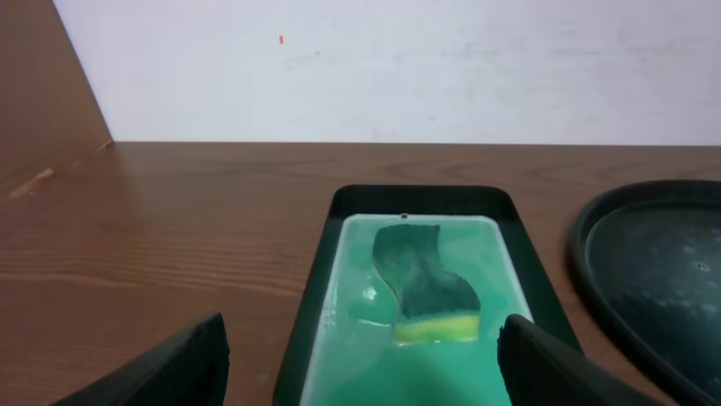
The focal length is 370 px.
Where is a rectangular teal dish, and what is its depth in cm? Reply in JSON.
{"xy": [349, 367], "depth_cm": 26.3}
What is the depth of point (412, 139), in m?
0.596
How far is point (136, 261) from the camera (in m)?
0.381
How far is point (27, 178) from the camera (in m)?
0.538
